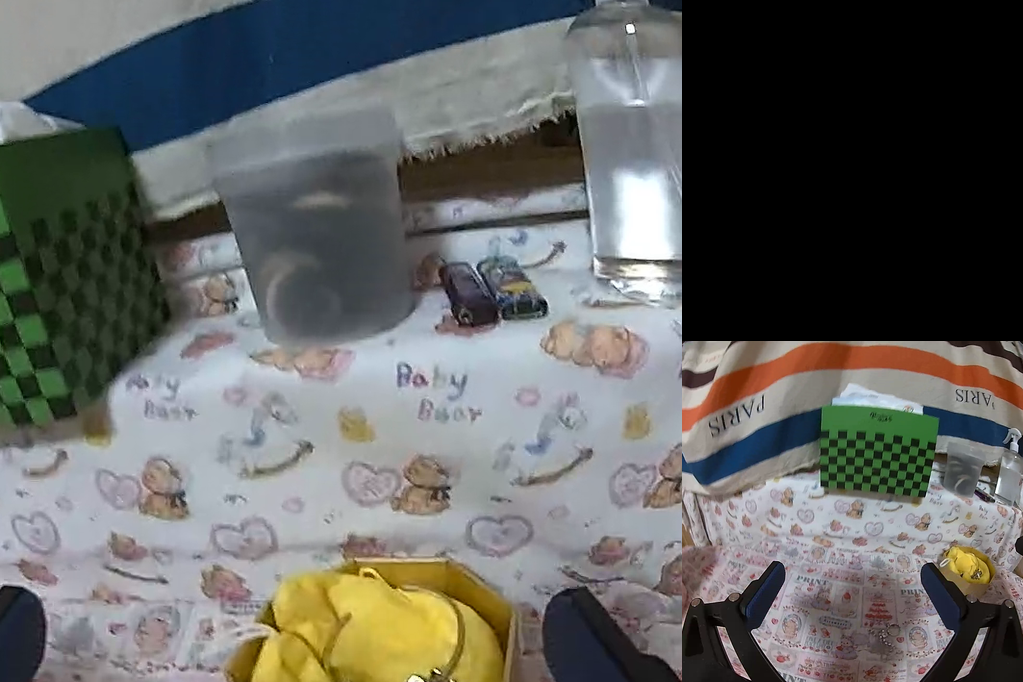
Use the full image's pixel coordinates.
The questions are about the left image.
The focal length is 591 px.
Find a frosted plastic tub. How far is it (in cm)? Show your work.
Position in the image: (316, 233)
Edge pixels: (238, 248), (404, 211)
Apparent size = sqrt((404 - 238)^2 + (248 - 211)^2) = 170 px
Physical size: about 7.9 cm
Depth = focal length * physical size / apparent size = 591 * 7.9 / 170 = 27.5 cm
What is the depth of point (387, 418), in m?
0.258
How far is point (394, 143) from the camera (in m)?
0.246
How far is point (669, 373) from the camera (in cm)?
22.6
